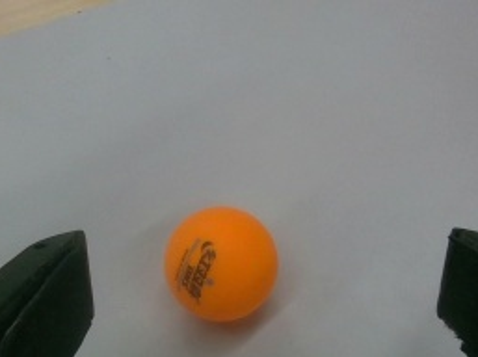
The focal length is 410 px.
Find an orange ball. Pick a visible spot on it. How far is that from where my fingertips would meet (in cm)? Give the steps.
Where the fingertips would meet: pixel (259, 250), depth ≈ 11.4 cm
Orange ball: pixel (220, 255), depth ≈ 12.5 cm
Forward = object depth - fingertip depth = 12.5 - 11.4 = 1.1 cm
Right of the fingertips ≈ -1.1 cm
Down from the fingertips ≈ 0.3 cm
Total distance = sqrt(forward^2 + right^2 + down^2) = sqrt(1.1^2 + (-1.1)^2 + 0.3^2) = 1.6 cm
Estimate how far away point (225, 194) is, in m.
0.184
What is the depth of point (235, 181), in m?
0.188
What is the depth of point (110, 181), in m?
0.183
